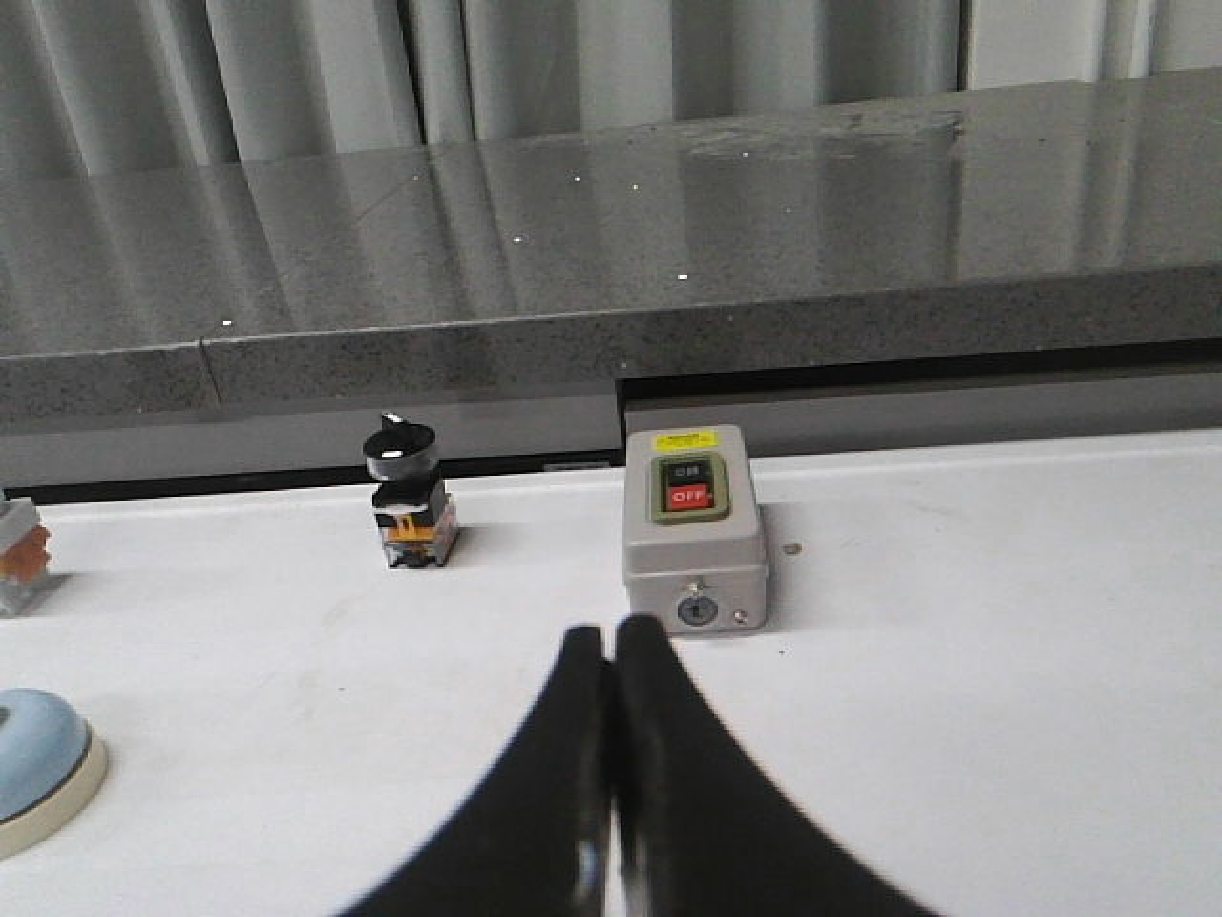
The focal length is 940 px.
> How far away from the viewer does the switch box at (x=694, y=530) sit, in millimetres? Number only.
379
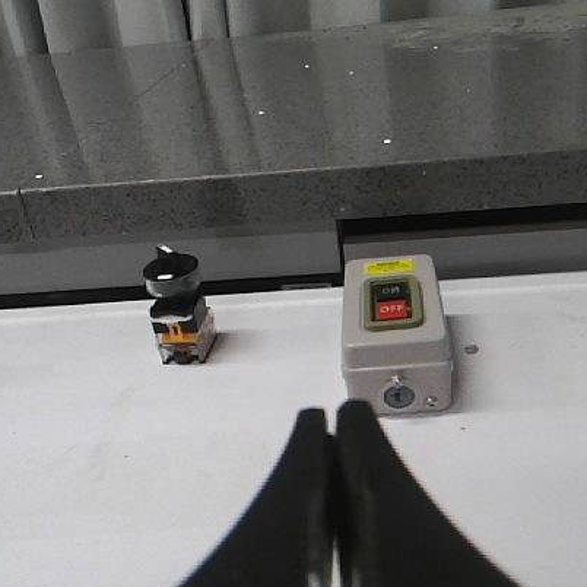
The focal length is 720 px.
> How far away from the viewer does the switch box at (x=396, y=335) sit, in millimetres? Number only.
378
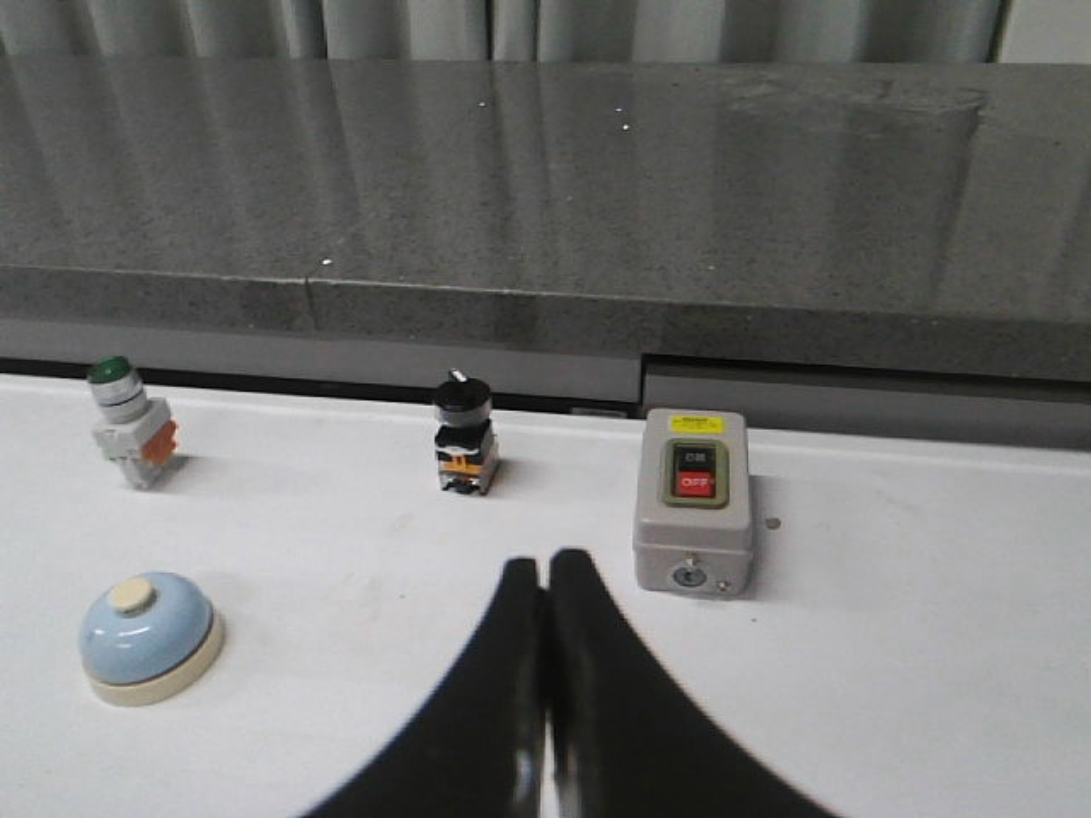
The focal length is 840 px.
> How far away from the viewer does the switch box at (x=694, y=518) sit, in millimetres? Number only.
415
